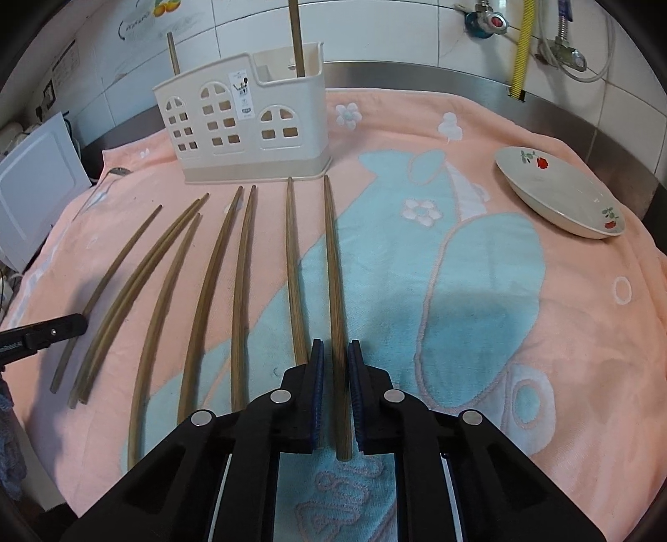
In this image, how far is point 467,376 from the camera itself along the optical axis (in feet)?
0.37

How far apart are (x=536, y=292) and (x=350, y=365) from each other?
14.3cm

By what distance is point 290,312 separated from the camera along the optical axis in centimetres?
14.8

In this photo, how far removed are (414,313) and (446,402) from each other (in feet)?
0.17

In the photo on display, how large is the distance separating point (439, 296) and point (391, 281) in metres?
0.03

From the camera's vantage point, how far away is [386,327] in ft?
0.45

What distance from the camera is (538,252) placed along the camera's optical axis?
163 mm

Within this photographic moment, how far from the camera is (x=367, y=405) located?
0.252ft

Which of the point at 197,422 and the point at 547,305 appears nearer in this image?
the point at 197,422

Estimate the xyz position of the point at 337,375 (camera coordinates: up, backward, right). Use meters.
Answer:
(-0.044, -0.120, 0.002)

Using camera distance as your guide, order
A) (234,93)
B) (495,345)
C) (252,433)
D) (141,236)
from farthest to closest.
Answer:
(141,236)
(234,93)
(495,345)
(252,433)

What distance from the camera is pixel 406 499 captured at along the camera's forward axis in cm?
4.0

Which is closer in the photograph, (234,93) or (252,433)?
(252,433)

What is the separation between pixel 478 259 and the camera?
163 mm

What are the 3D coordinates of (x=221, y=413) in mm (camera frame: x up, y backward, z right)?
(-67, -111, -57)

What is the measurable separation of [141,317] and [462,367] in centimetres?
21.3

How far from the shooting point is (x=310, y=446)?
0.211 feet
